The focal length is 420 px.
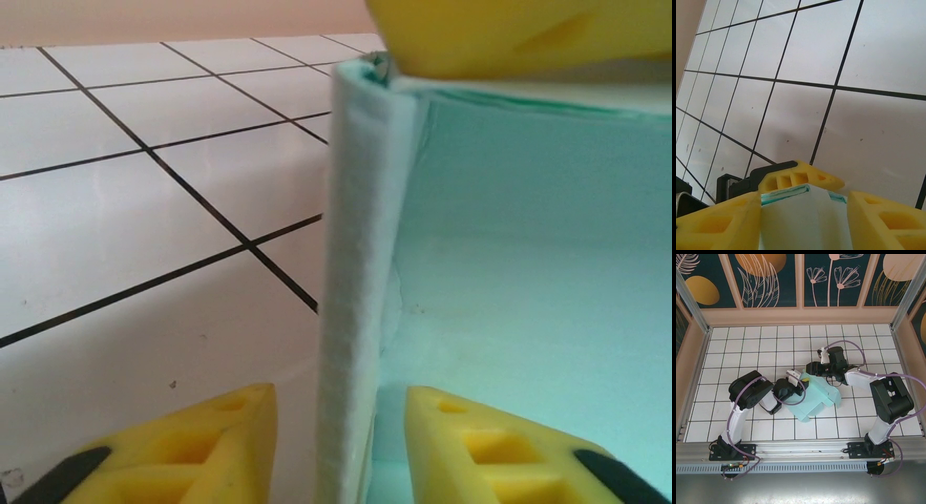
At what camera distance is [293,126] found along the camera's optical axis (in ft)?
0.921

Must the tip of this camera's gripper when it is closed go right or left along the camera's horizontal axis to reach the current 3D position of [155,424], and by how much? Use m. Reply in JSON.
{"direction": "left", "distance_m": 0.033}

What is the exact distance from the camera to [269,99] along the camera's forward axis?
31.3cm

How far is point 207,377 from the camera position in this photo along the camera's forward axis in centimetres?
12.6

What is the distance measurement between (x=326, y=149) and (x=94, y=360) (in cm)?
17.9

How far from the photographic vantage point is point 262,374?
12.9 centimetres

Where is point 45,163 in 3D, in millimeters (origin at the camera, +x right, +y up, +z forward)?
(-142, 44, 202)

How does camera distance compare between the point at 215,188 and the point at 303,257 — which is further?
the point at 215,188

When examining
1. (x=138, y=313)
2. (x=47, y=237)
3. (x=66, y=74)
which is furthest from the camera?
(x=66, y=74)

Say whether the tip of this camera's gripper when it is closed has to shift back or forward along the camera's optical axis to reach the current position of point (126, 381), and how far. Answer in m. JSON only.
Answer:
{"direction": "forward", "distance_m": 0.027}

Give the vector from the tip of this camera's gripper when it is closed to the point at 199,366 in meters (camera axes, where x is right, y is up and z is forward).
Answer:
(-0.043, 0.000, 0.035)

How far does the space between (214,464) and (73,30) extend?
43.0 cm

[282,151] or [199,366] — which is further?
[282,151]

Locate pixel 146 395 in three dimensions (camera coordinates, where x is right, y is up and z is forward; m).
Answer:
(-0.054, -0.040, 0.118)

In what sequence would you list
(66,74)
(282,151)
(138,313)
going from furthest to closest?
(66,74), (282,151), (138,313)

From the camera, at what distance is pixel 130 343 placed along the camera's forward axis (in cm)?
13.1

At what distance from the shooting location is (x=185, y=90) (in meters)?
0.303

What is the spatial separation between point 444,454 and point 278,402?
69mm

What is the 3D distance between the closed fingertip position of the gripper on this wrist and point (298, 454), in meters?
0.029

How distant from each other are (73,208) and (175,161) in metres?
0.058

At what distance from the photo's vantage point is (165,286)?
152 millimetres

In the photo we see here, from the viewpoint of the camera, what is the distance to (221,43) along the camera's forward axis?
413mm

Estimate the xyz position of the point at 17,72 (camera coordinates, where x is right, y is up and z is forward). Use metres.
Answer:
(-0.218, 0.125, 0.284)

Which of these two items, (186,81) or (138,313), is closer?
(138,313)

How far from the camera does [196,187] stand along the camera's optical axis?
0.676ft

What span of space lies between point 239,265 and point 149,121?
0.146 m

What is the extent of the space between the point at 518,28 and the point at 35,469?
13.1 centimetres
